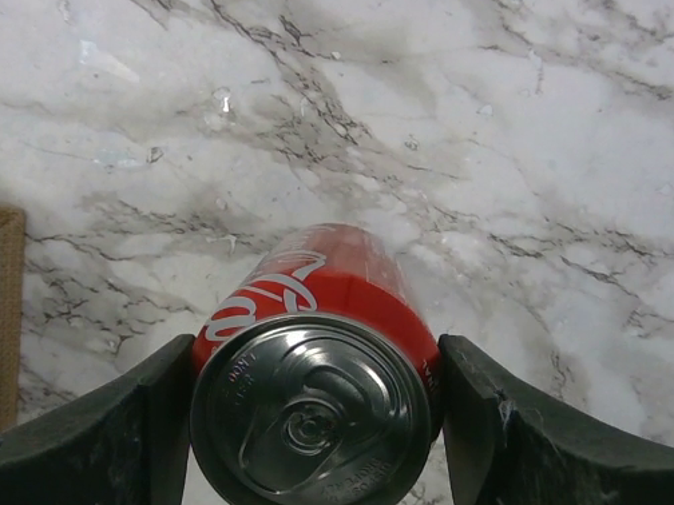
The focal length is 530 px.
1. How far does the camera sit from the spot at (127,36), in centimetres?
approximately 26.4 centimetres
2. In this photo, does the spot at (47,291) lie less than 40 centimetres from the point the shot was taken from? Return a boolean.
true
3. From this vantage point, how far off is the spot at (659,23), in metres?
approximately 0.261 metres
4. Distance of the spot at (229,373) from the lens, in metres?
approximately 0.115 metres
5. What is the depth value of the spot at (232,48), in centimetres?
approximately 26.4 centimetres
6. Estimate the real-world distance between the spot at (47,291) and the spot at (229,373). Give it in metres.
approximately 0.211 metres
